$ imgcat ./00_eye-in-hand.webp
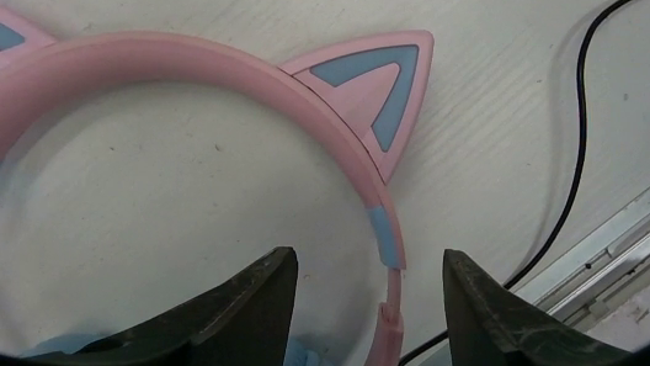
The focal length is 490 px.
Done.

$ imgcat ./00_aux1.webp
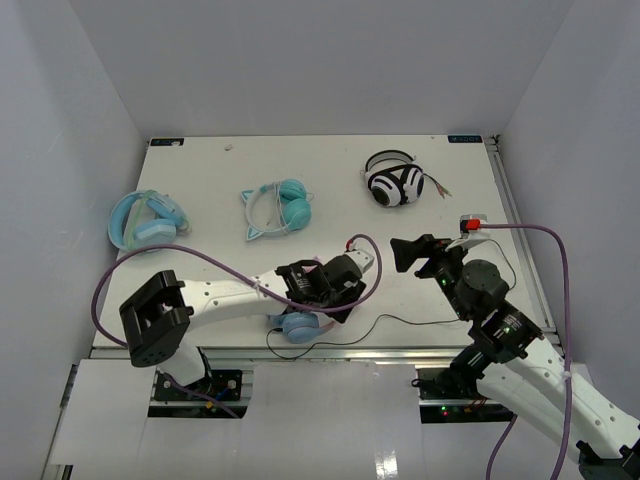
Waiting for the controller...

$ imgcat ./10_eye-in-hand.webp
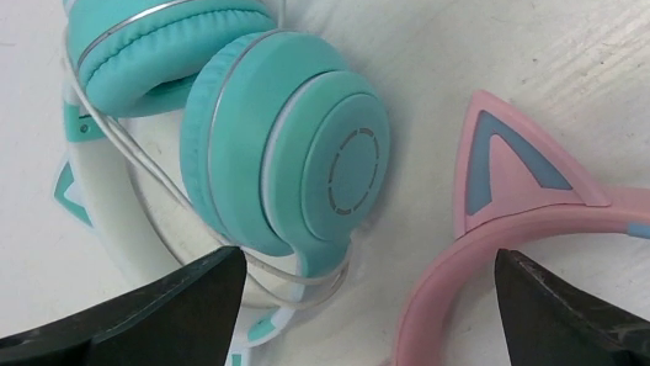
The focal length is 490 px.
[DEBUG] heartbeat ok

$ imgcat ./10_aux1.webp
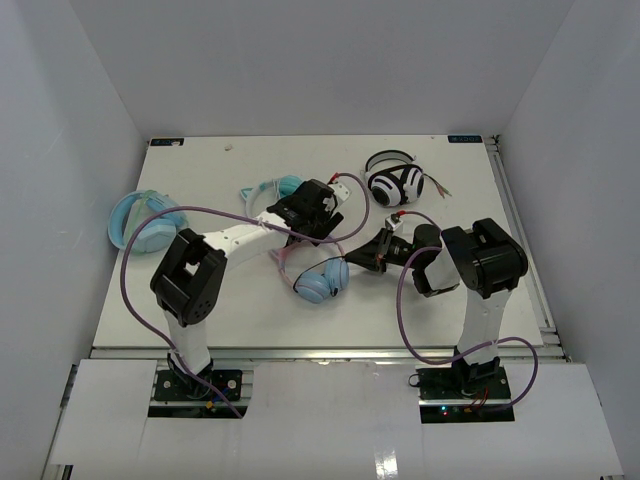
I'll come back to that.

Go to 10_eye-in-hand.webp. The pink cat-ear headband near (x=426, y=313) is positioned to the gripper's right.
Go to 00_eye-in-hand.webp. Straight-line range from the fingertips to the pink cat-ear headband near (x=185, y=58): 8.9 cm.
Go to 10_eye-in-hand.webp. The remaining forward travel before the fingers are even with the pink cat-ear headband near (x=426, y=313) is 1.0 cm.
